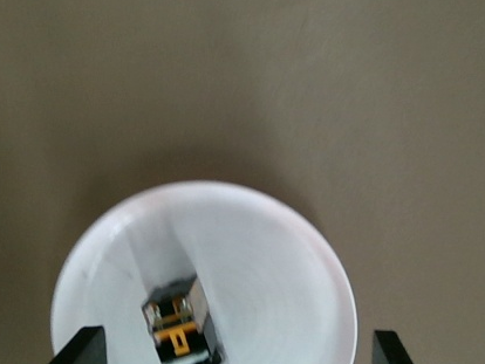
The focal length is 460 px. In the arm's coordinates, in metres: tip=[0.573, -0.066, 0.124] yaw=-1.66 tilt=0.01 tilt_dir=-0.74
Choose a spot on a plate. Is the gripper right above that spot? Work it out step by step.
Plate: pixel (274, 280)
Going straight down, the gripper lands at: (252, 254)
Gap right in the image ≈ 0.014 m
Gap up in the image ≈ -0.018 m
Image right, in the arm's axes = (cos(yaw), sin(yaw)) = (cos(-1.66), sin(-1.66)) = (-0.089, -0.996)
Image up, in the arm's axes = (-sin(yaw), cos(yaw)) = (0.996, -0.089)
Move = gap right * image right + gap up * image up = 0.014 * (-0.089, -0.996) + (-0.018) * (0.996, -0.089) = (-0.019, -0.012) m
Goal = tip + move = (0.573, -0.066) + (-0.019, -0.012) = (0.554, -0.078) m
Distance to move = sqrt((-0.019)^2 + (-0.012)^2) = 0.022 m
Lined up (within 0.02 m)? 0.022 >= 0.02, so no
